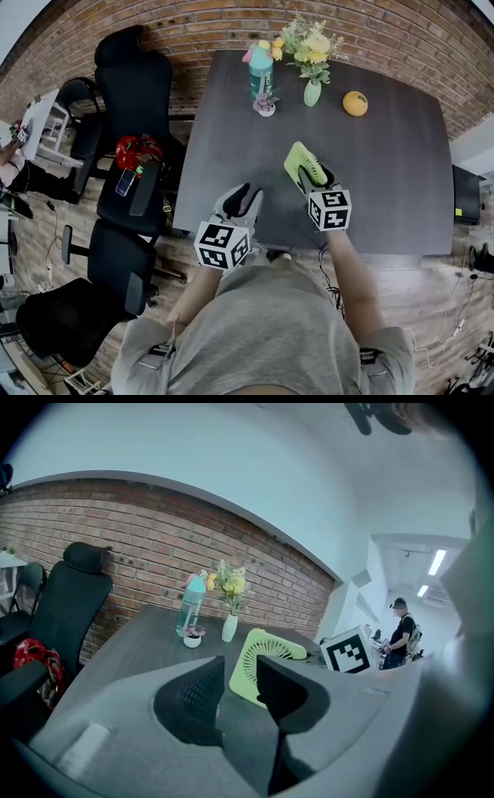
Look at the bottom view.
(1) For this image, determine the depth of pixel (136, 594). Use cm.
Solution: ~54.9 centimeters.
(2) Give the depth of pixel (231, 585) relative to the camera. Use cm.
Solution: ~49.0 centimeters.
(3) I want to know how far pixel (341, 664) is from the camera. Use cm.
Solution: ~13.1 centimeters.
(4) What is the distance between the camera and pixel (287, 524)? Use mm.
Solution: ~694 millimeters.
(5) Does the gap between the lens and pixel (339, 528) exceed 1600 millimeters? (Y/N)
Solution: N.
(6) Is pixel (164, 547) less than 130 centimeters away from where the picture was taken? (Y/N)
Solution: Y.
